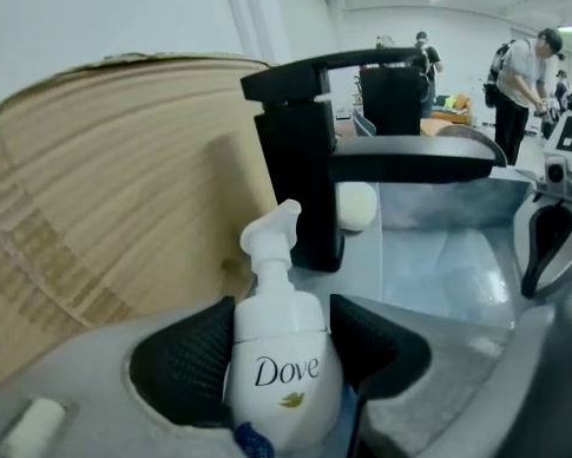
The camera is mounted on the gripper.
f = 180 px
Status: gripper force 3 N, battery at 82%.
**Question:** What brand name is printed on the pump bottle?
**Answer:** Dove

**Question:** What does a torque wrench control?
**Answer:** How tightly a fastener is turned

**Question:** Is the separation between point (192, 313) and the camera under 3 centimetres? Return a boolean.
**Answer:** False

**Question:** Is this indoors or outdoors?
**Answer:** Indoors

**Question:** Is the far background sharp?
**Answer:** No, it's somewhat blurry

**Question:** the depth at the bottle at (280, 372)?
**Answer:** Around 6.6 centimetres.

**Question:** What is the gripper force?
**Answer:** The gripper force is 3 N.

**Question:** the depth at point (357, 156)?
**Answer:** Around 9.5 centimetres.

